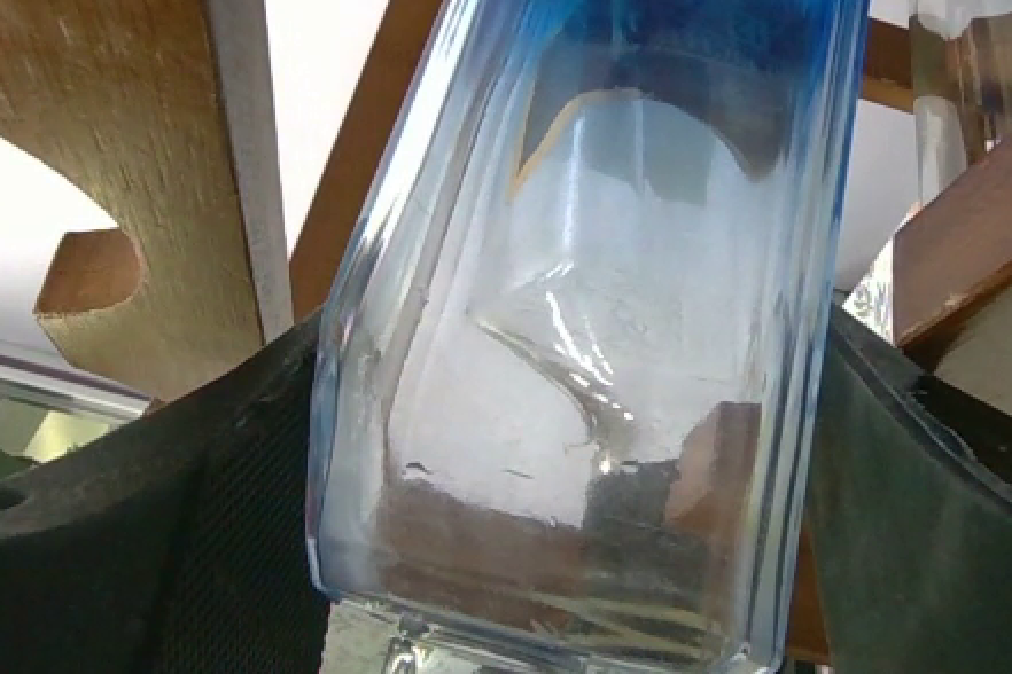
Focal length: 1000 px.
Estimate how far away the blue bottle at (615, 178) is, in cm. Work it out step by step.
Actual size ≈ 5.7 cm
Edges: (392, 149), (838, 207)
Apparent size = √((838 − 392)² + (207 − 149)²) = 450 px
Distance = focal length × actual size / apparent size = 1000 × 5.7 / 450 = 12.7 cm
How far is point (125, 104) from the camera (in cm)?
9.6
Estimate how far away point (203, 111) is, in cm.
9.5
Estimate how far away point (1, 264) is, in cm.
68.4
